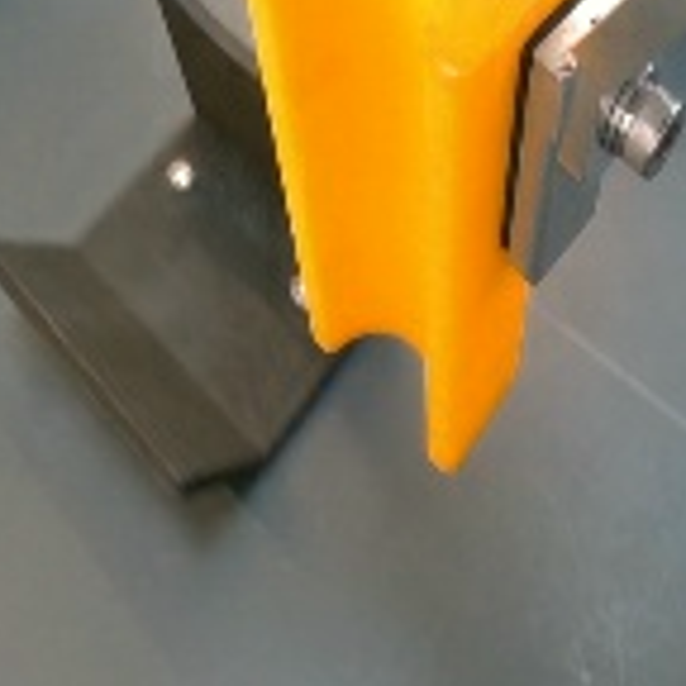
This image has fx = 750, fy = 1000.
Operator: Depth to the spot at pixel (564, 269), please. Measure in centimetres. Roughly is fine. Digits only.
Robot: 29
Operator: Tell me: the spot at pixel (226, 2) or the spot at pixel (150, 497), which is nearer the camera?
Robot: spot at pixel (150, 497)
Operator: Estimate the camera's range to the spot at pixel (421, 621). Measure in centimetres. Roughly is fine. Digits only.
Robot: 25
